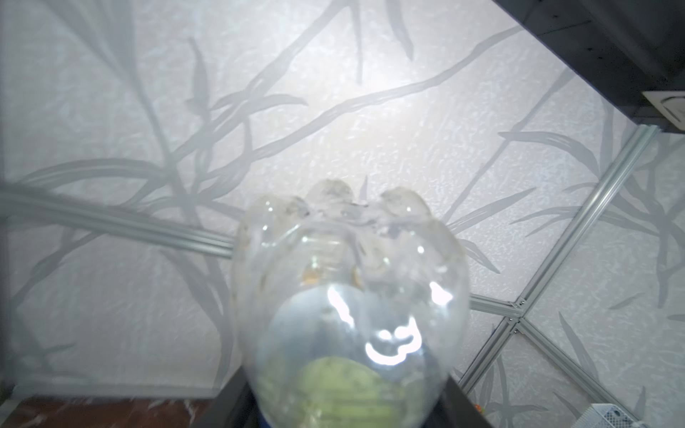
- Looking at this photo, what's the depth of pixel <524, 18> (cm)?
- 43.9 centimetres
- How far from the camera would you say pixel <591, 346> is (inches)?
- 24.0 inches
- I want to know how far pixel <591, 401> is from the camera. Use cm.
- 58.3 centimetres
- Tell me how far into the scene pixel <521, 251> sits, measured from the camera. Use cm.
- 68.9 centimetres
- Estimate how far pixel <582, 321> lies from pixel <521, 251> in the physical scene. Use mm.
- 212 millimetres
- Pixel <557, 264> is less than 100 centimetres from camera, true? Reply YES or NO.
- YES
